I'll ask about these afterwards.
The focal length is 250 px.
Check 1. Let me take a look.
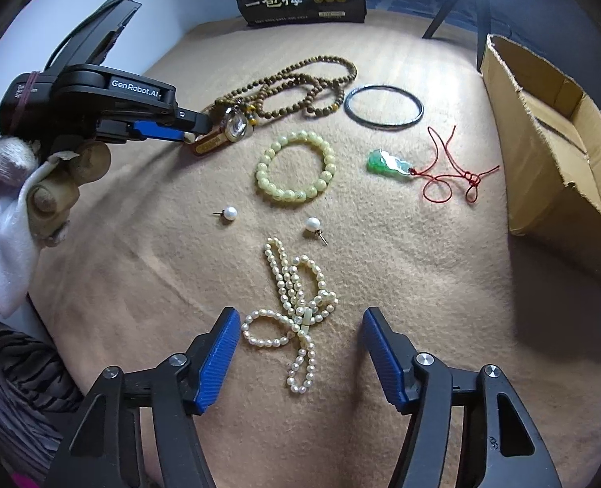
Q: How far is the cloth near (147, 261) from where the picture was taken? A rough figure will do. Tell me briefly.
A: 6 inches, roughly.
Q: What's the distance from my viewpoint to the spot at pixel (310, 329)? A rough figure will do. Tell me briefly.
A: Around 5 inches.
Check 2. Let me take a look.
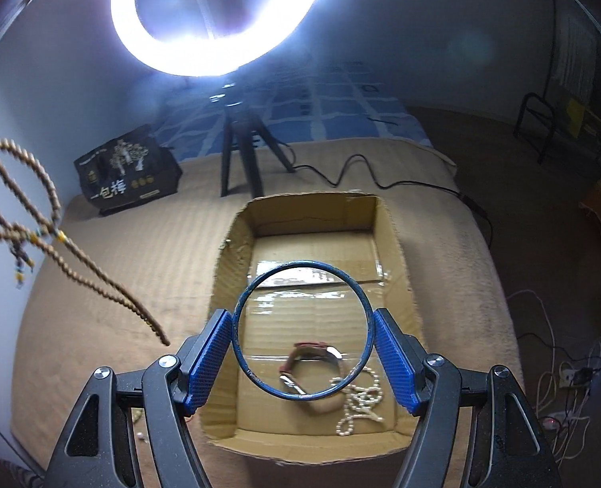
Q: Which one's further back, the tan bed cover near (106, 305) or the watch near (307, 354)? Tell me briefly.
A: The tan bed cover is farther.
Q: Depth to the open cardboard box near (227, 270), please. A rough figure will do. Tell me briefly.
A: Close to 10 inches.
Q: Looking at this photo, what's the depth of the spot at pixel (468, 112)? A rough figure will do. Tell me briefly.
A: About 48 inches.
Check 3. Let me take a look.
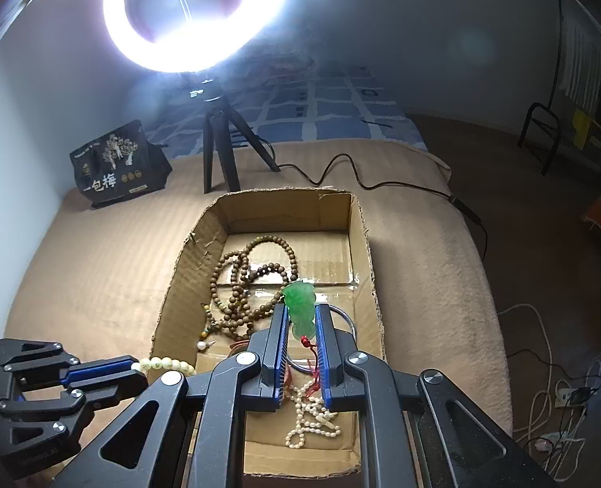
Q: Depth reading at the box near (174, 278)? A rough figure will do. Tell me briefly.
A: The depth is 8 inches.
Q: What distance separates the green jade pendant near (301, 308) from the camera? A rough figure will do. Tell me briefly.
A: Around 5 inches.
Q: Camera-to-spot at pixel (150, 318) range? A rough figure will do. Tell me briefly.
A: Its depth is about 10 inches.
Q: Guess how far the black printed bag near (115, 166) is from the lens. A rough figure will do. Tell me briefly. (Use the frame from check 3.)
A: Its depth is about 15 inches.
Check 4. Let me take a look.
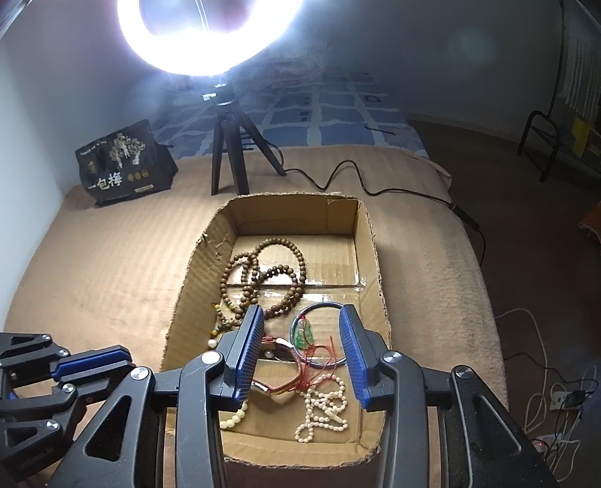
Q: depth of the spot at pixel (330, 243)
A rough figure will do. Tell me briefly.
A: About 12 inches from the camera.
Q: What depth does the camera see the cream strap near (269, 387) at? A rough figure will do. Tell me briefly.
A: I'd estimate 7 inches.
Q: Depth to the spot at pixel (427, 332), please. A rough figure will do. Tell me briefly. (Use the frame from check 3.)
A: Depth: 8 inches.
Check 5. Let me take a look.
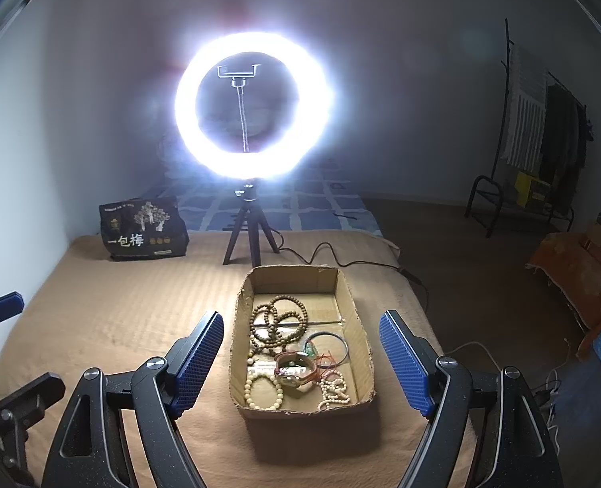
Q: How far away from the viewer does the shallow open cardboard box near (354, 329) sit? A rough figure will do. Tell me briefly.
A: Depth: 14 inches.
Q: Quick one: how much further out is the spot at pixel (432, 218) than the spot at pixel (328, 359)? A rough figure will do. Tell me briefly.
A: 48 inches farther.
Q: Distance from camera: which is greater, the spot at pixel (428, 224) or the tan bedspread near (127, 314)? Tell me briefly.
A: It's the spot at pixel (428, 224).
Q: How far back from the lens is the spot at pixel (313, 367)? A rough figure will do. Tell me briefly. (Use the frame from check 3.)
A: About 8 inches from the camera.
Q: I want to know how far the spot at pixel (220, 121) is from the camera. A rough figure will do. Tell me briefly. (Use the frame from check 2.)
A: 26 inches from the camera.
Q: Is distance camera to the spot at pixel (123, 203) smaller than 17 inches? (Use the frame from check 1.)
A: Yep.
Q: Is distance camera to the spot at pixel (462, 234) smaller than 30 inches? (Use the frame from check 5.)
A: Nope.
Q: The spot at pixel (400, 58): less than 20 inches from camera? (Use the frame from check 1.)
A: Yep.
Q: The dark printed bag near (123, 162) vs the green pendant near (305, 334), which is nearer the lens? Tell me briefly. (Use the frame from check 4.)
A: The green pendant, by the look of it.
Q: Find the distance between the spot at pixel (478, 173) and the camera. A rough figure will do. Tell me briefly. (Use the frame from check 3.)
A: That's 35 inches.
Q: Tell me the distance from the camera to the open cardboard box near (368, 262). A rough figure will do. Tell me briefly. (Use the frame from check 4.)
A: Its depth is about 9 inches.
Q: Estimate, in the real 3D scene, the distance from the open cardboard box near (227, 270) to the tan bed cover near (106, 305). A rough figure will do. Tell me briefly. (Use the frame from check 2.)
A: About 10 inches, straight-line.
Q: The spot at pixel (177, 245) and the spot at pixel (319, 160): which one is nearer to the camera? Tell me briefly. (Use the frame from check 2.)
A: Looks like the spot at pixel (177, 245).
